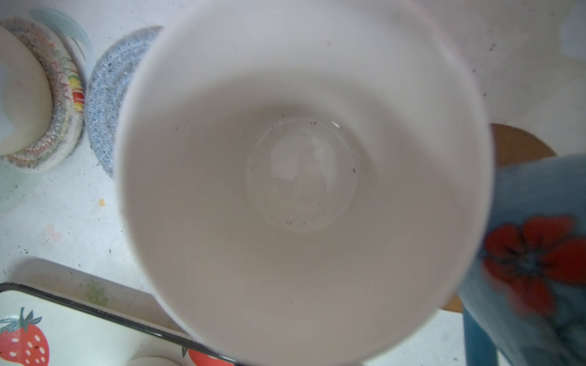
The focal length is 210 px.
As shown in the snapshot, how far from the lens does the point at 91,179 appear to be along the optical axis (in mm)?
167

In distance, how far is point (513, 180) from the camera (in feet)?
0.250

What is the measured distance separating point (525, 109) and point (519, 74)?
0.064ft

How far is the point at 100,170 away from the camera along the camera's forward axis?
16.5 centimetres

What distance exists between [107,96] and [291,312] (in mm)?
186

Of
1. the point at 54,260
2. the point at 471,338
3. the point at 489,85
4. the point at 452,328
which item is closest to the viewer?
the point at 471,338

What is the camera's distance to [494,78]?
0.122m

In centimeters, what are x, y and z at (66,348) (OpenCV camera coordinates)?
(-20.6, 13.5, 19.1)

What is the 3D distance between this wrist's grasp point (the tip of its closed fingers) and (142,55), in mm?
178

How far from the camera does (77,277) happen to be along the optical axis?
0.598 ft

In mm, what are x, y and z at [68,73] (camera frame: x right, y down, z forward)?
(-159, -82, 150)

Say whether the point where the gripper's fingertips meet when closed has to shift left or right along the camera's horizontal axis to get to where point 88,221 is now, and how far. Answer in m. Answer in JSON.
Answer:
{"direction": "left", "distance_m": 0.167}

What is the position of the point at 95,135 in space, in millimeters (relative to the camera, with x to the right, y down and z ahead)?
(-144, -41, 155)

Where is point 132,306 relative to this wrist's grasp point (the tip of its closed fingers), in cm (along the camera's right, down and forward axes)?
(-13.3, 4.1, 8.3)

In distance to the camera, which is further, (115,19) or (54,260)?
(54,260)

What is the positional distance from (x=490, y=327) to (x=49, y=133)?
280mm

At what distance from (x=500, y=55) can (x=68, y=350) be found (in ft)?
1.308

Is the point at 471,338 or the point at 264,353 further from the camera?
the point at 471,338

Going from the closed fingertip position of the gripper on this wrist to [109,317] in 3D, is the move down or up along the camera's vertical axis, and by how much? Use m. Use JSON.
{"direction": "down", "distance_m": 0.041}

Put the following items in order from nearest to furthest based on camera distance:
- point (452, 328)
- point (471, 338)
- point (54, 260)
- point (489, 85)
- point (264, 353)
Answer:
point (264, 353)
point (471, 338)
point (489, 85)
point (452, 328)
point (54, 260)

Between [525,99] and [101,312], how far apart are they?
1.061 feet

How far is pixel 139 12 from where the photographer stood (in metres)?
0.144

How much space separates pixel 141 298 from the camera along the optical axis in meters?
0.176

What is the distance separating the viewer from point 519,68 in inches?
4.71

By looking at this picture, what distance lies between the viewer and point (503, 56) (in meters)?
0.120

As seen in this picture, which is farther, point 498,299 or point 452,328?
point 452,328

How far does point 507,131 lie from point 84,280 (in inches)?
12.88
